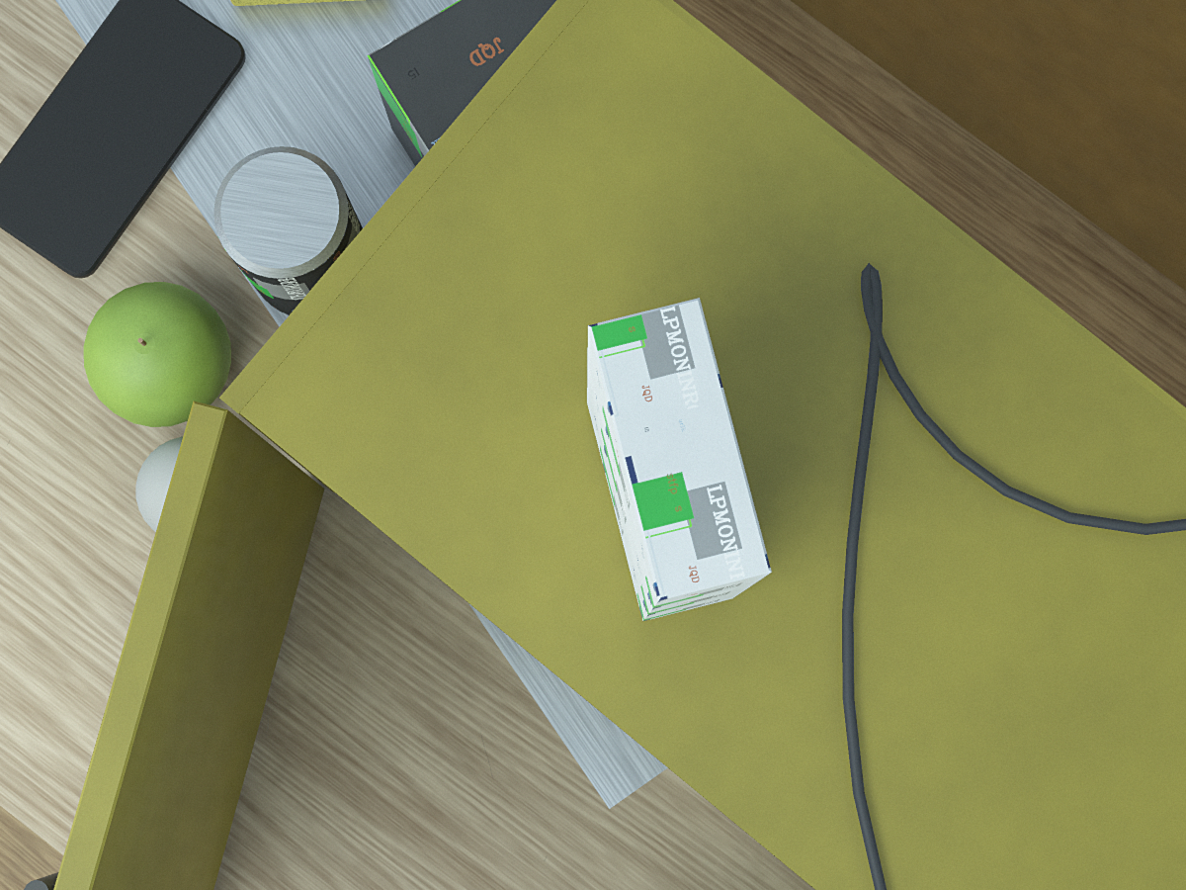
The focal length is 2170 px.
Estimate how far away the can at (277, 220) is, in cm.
106.9
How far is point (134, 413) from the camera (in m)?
1.12
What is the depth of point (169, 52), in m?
1.19
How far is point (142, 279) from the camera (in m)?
1.18
